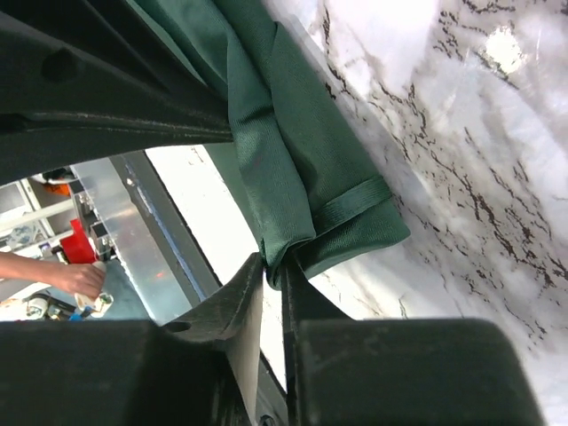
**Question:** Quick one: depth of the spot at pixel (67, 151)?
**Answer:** That's 0.098 m.

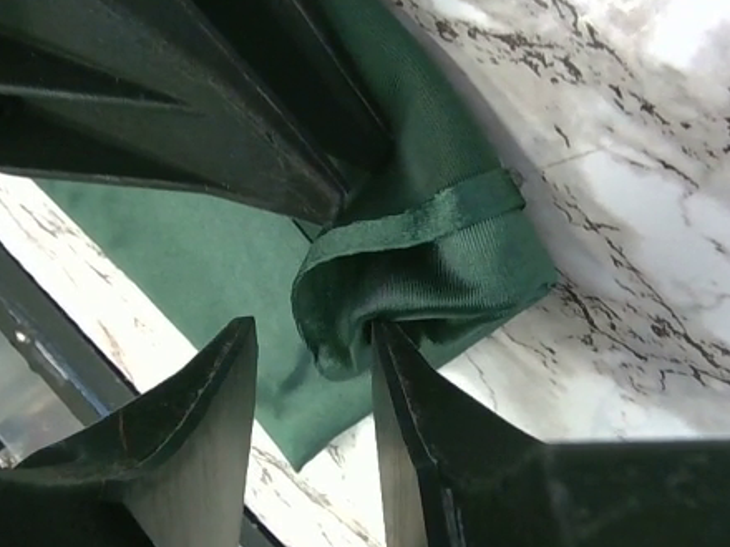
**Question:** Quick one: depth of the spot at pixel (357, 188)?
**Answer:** That's 0.145 m.

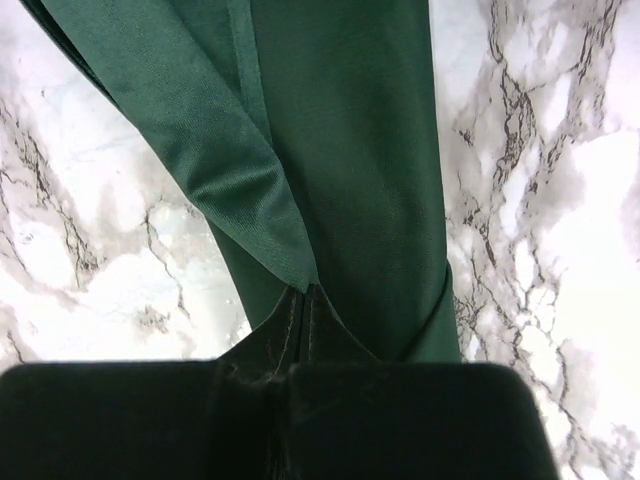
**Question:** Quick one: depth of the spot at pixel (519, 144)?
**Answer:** That's 0.157 m.

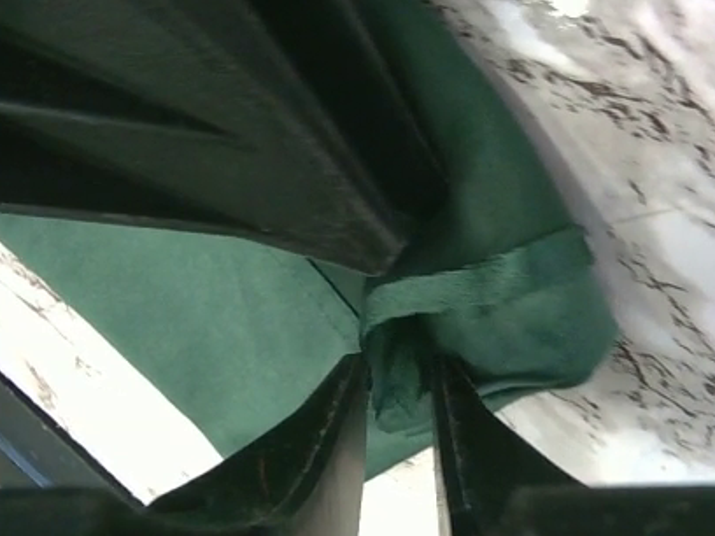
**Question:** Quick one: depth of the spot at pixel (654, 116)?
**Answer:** That's 0.110 m.

